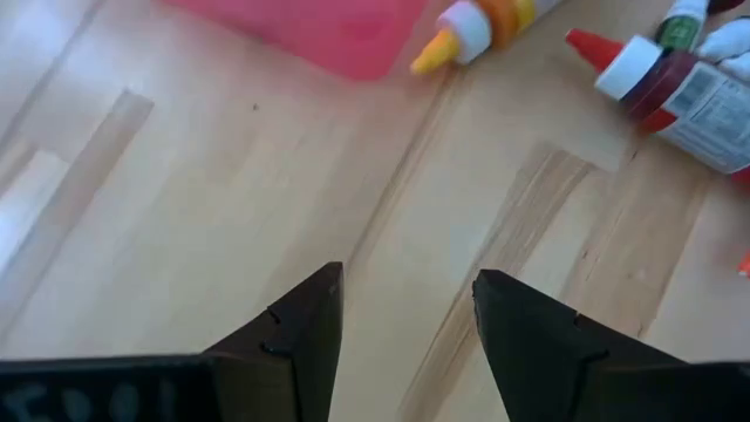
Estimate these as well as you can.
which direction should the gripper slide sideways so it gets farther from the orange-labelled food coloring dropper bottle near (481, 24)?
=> Left
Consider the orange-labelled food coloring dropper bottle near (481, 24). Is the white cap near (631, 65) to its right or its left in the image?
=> Right
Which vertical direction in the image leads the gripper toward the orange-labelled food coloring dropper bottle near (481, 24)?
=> Up
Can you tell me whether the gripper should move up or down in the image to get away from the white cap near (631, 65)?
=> Down
